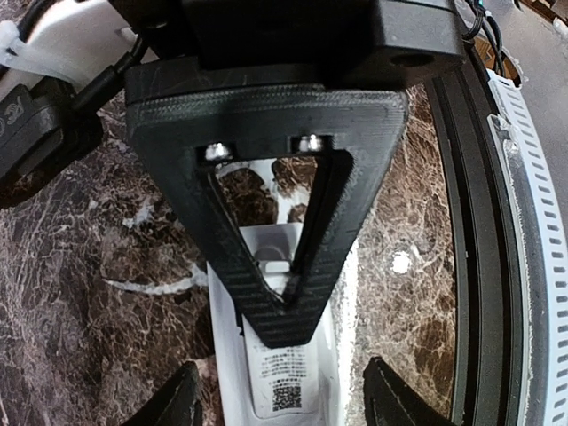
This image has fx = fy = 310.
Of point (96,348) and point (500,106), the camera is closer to point (96,348).
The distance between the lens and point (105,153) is 6.0 inches.
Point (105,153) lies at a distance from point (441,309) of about 8.0 inches.
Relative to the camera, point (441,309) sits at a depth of 5.5 inches.
